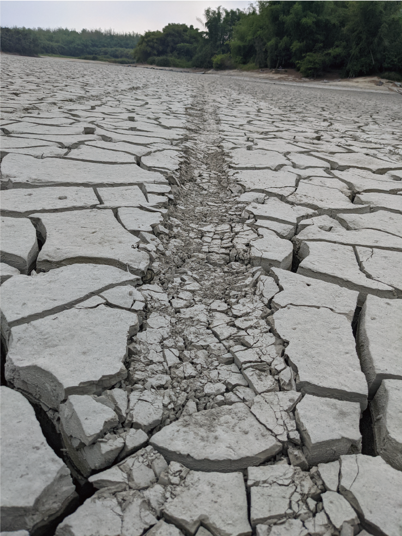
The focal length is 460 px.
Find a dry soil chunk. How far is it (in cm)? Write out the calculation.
Position in the image: (70, 353)
Edges: (5, 375), (136, 325)
Apparent size = sqrt((136 - 5)^2 + (375 - 325)^2) = 140 px
True size ≈ 31.0 cm
Depth = focal length * true size / apparent size = 460 * 31.0 / 140 = 101.9 cm
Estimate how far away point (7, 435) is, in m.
0.990
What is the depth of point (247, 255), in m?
1.133
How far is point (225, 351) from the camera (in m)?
1.045
